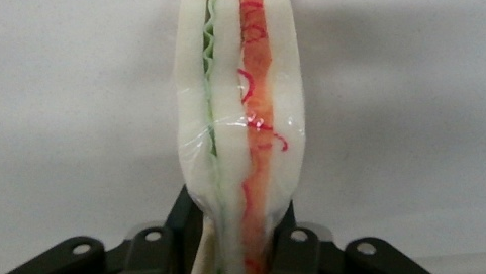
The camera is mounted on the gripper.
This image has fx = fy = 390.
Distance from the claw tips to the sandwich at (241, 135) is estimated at 4.8cm.
